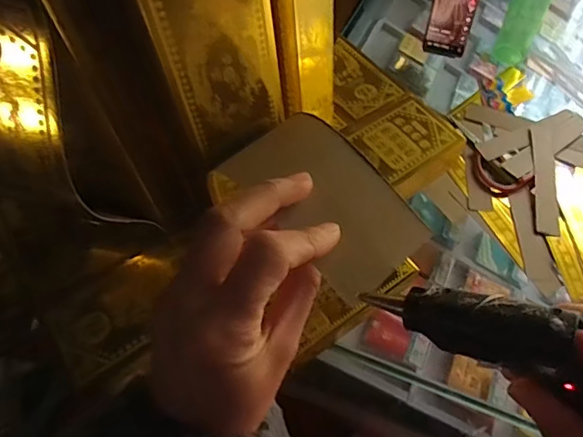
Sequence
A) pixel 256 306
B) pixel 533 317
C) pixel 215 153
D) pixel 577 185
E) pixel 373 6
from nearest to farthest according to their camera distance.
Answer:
pixel 533 317, pixel 256 306, pixel 215 153, pixel 577 185, pixel 373 6

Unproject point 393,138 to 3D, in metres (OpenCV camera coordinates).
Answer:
(0.083, -0.065, 0.374)

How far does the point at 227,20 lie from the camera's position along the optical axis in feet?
0.764

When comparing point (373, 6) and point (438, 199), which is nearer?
point (438, 199)

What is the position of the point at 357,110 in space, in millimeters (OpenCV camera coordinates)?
(56, -90, 391)

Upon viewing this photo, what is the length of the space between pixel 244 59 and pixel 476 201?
49.3 cm

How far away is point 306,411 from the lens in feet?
3.030

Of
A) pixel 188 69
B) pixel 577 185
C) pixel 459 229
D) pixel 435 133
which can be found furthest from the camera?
pixel 459 229

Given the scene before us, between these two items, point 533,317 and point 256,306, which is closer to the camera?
point 533,317

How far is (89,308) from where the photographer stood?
0.310 m

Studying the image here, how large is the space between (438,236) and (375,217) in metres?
0.512

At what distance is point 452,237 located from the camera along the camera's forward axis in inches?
28.48

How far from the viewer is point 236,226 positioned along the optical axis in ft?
0.689

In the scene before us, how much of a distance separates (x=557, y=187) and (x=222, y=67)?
0.585 m

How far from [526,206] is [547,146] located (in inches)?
4.74

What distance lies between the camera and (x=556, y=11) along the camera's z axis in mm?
1060

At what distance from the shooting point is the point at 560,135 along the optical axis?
0.698 meters

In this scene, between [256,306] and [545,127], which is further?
[545,127]

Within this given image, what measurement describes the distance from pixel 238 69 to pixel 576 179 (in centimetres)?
60.5

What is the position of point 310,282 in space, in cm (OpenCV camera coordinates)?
(1.0, 3.1, 23.0)

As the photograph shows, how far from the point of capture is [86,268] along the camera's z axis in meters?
0.323

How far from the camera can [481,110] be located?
737 mm

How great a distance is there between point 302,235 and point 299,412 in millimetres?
795
